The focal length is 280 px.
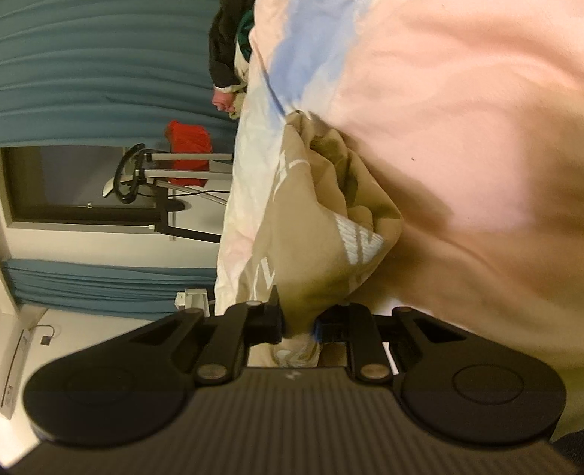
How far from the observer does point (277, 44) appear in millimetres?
355

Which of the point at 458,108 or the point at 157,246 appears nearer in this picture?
the point at 458,108

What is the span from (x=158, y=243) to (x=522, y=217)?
2.111 m

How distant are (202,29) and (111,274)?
180.6cm

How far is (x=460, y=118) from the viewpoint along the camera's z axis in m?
0.108

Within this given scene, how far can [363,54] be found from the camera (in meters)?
0.173

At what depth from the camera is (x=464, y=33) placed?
0.091 meters

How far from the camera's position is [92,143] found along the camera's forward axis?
47.59 inches

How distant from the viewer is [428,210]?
0.443 ft

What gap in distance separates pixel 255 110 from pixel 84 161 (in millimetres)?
1783

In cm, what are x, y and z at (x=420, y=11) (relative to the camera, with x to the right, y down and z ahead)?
(7.8, -13.5, 11.2)

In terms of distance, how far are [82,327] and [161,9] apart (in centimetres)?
236.8

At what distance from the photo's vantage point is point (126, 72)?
112.6cm

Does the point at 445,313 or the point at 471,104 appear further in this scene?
the point at 445,313

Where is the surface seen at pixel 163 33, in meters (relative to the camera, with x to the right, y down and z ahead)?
(-0.697, -1.083, 1.077)

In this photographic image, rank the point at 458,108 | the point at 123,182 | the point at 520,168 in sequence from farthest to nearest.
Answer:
the point at 123,182 > the point at 458,108 > the point at 520,168

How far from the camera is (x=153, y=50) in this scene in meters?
1.113

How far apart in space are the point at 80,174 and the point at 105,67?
2.753 ft

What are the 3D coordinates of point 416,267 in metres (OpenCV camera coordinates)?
(0.068, 0.017, 0.141)

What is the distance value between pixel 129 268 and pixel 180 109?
126.9 cm

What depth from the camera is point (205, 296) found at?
1.921 meters

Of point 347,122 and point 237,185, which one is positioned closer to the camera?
point 347,122

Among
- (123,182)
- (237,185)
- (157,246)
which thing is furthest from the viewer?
(157,246)
